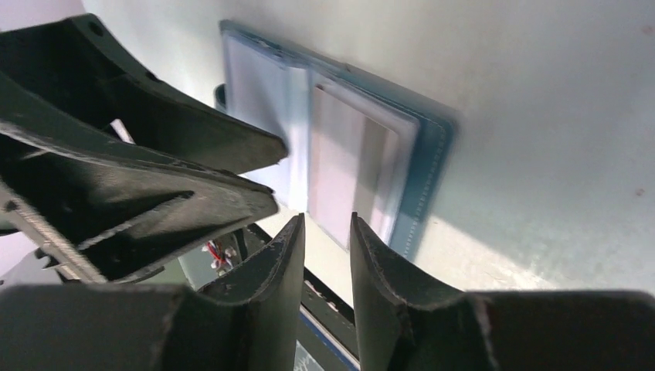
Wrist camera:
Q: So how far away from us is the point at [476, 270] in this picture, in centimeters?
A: 14.1 cm
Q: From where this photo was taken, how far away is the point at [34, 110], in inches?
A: 4.5 in
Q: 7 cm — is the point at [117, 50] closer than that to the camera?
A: Nope
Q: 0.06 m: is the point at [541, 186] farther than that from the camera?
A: Yep
